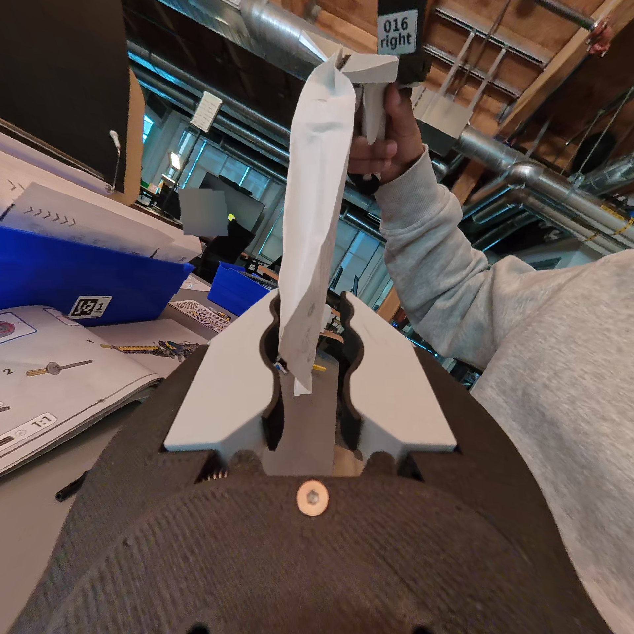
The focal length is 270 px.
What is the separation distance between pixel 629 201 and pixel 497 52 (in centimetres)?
184.1

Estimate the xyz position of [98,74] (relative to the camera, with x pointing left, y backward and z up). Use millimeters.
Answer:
(326, -397, 362)

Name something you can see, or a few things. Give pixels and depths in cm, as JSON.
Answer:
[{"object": "white paper lego bag", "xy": [315, 205], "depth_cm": 11.0}, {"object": "booklet", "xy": [66, 363], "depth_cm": 20.7}]

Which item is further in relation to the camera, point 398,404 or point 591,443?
point 591,443

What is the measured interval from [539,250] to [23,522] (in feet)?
13.918

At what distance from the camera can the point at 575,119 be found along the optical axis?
2.518 metres

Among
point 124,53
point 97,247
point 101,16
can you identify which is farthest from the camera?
point 124,53

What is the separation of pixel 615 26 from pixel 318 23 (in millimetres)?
2653

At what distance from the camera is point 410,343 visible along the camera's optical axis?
3.74 inches

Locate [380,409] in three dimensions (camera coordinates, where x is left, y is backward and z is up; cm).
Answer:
(-1.7, -7.1, -2.5)

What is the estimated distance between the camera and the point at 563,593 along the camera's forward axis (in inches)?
1.68

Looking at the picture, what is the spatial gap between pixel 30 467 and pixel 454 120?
10.563 ft

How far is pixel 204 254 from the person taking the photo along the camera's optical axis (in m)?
2.516

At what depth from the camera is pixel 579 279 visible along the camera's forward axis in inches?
11.55

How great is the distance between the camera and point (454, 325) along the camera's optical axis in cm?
42.7

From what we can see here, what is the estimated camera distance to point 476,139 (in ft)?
7.929

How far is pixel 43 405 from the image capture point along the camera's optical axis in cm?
17.7

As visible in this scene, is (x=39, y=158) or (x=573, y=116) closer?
(x=39, y=158)
